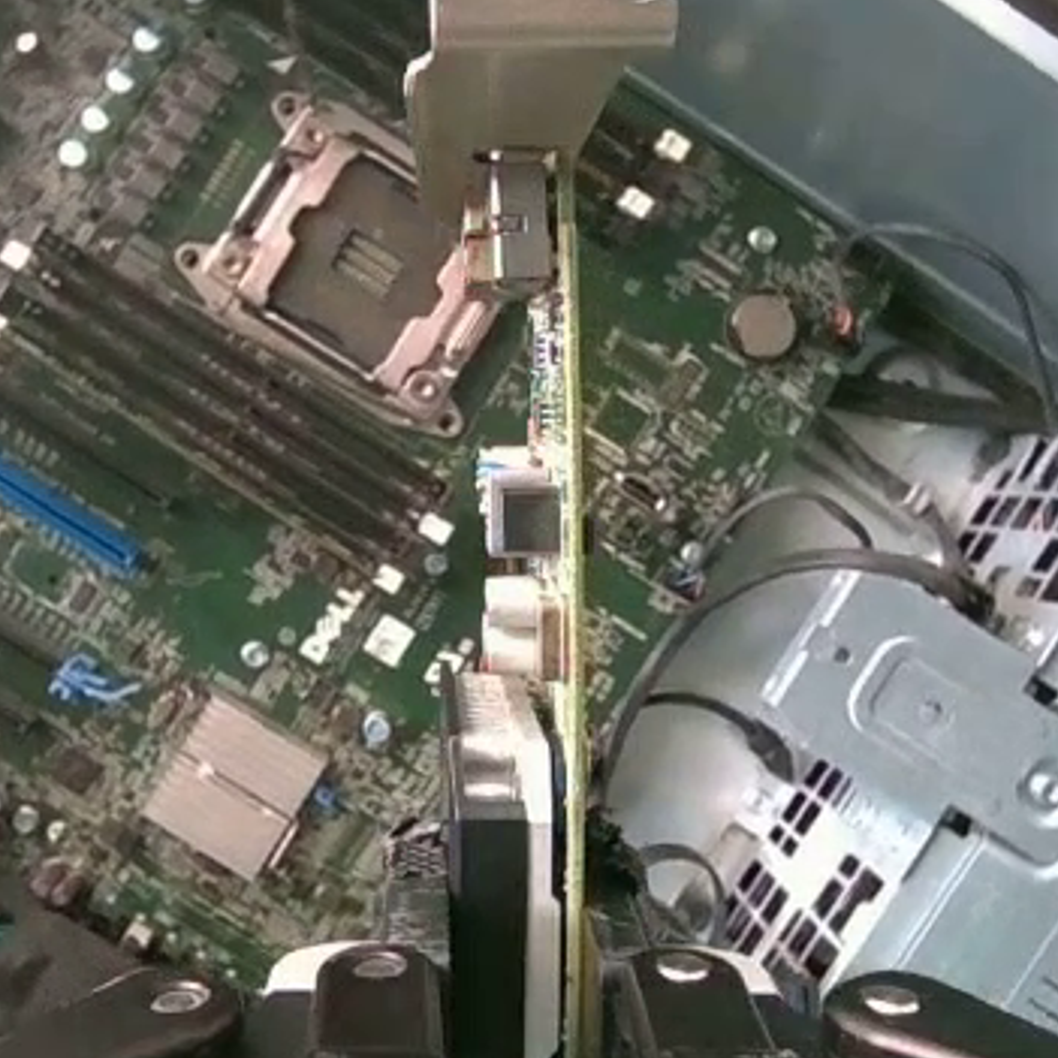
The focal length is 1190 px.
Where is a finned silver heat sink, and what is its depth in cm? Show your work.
Pixel: (227, 782)
Edge pixels: (199, 851), (273, 727)
Size in pixels = √((273 − 199)² + (851 − 727)²) = 144 px
True size ≈ 4.4 cm
Depth = focal length × true size ÷ size in pixels = 1190 × 4.4 ÷ 144 = 36.4 cm
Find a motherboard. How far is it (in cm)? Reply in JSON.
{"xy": [94, 296], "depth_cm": 36.2}
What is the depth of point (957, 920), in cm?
29.7
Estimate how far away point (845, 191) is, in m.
0.352
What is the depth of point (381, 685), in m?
0.372
